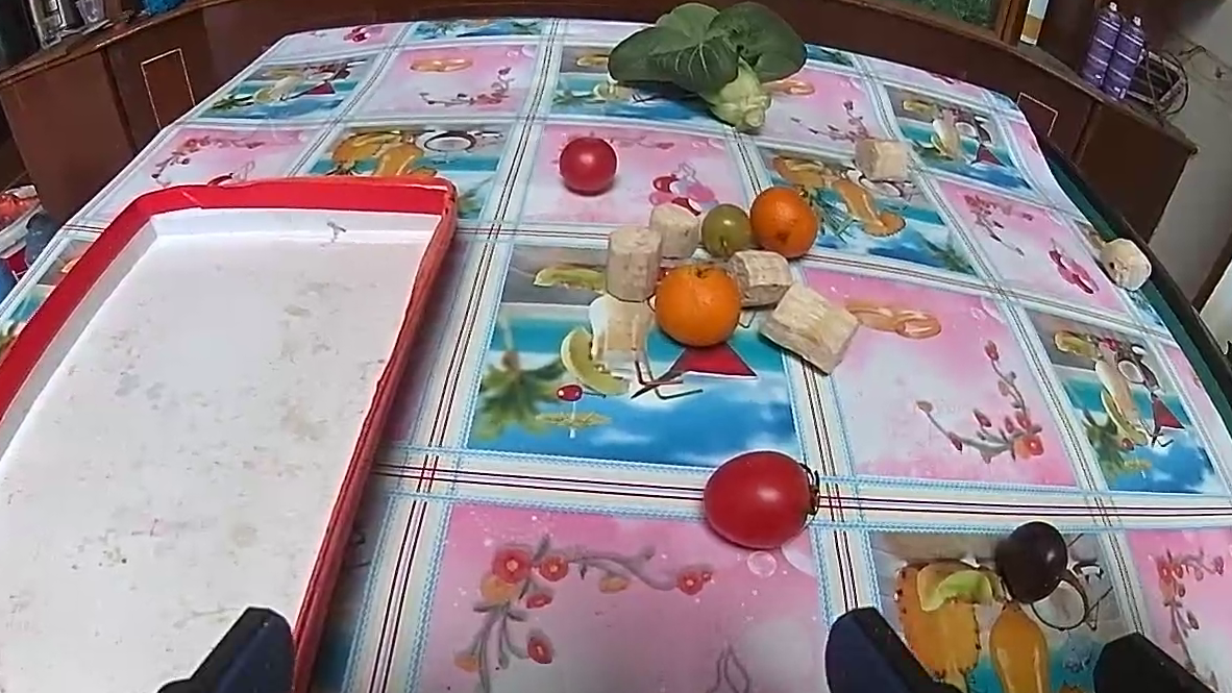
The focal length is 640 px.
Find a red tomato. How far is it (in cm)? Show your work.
Location: (762, 497)
Endpoints: (760, 451), (760, 548)
Size in the image = 548 - 451 = 97 px
Real size: about 3.0 cm
Distance from the camera = focal length * real size / size in the image = 640 * 3.0 / 97 = 19.8 cm
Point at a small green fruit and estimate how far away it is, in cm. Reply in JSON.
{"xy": [727, 228], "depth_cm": 28.1}
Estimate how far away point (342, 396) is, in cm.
23.3
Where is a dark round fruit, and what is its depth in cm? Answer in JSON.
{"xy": [1034, 558], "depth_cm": 17.1}
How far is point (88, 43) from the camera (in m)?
0.92
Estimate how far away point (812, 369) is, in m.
0.25
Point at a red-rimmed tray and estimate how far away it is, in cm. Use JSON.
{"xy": [159, 464], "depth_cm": 21.0}
